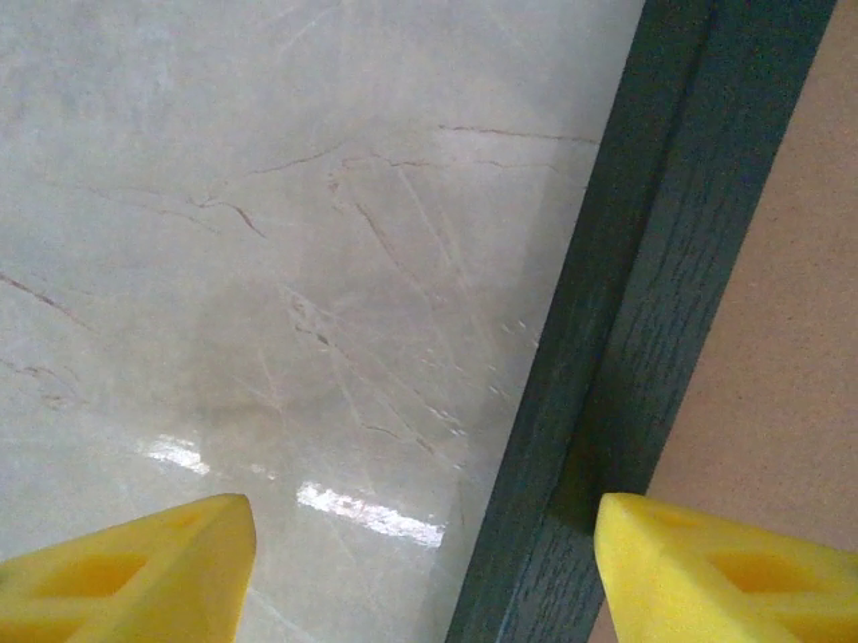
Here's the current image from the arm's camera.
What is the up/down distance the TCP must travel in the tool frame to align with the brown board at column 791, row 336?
Up 18 millimeters.
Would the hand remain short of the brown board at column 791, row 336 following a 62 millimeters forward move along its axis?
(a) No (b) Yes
(a)
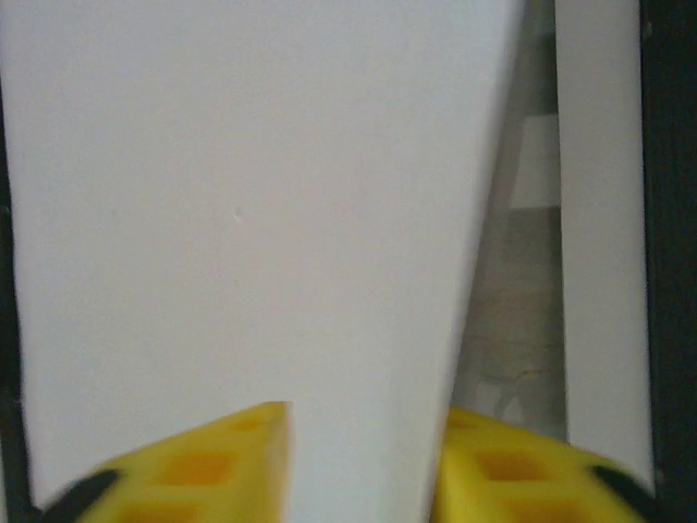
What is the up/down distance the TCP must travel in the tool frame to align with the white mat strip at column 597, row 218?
Up 16 millimeters.
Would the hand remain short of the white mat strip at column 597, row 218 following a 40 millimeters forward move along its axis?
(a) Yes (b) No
(a)
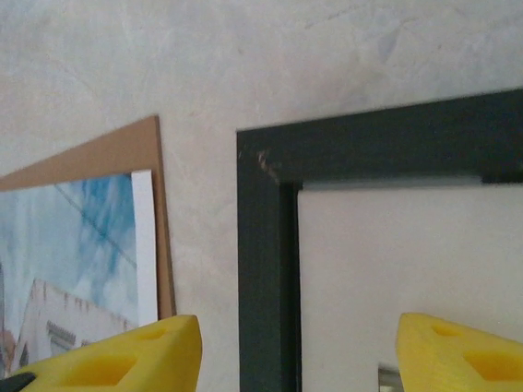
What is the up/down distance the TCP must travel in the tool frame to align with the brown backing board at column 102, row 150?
Up 4 millimeters.
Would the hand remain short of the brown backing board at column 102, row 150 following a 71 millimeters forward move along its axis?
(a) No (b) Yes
(b)
